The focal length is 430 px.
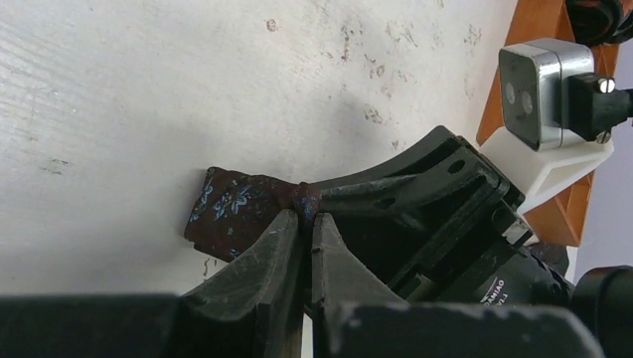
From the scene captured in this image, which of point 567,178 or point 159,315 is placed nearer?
point 159,315

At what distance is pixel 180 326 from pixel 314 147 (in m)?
0.23

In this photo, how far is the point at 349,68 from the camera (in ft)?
0.91

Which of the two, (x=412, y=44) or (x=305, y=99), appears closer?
(x=305, y=99)

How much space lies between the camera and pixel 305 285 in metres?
0.13

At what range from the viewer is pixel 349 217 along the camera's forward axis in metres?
0.18

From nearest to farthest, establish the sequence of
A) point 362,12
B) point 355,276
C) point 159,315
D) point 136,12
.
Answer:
point 159,315 → point 355,276 → point 136,12 → point 362,12

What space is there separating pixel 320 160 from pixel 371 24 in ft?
0.34

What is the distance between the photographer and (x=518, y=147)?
7.57 inches

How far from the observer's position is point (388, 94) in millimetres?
311

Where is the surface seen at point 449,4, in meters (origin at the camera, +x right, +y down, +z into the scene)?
(0.115, -0.150, 0.365)

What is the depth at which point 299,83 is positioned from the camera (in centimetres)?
24.9

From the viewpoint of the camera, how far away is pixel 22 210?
15.7 centimetres

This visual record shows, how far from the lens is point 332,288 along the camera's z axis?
8.1 cm

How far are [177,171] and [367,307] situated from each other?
0.18 meters

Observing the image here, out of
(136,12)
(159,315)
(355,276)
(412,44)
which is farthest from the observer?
(412,44)

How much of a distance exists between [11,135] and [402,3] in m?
0.26

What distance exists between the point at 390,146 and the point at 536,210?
0.28 m

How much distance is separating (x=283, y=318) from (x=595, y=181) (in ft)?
2.93

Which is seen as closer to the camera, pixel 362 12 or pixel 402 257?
pixel 402 257

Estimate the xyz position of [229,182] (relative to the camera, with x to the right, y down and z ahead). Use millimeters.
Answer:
(-37, 1, 183)

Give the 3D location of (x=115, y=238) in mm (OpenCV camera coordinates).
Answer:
(-84, 25, 182)

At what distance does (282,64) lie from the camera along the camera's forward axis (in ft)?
0.79
